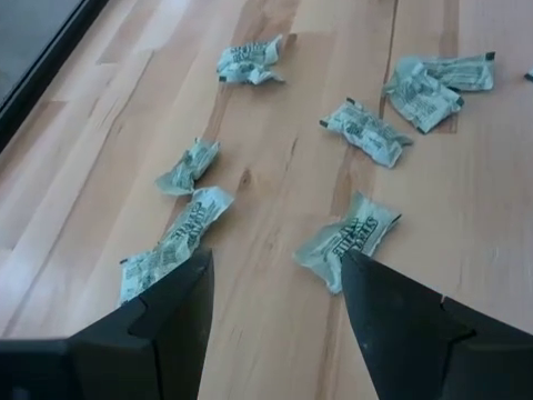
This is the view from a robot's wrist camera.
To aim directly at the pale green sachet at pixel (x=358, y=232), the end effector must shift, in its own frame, down.
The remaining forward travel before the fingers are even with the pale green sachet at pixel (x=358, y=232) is 8 cm.
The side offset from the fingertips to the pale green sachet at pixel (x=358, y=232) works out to 5 cm right.
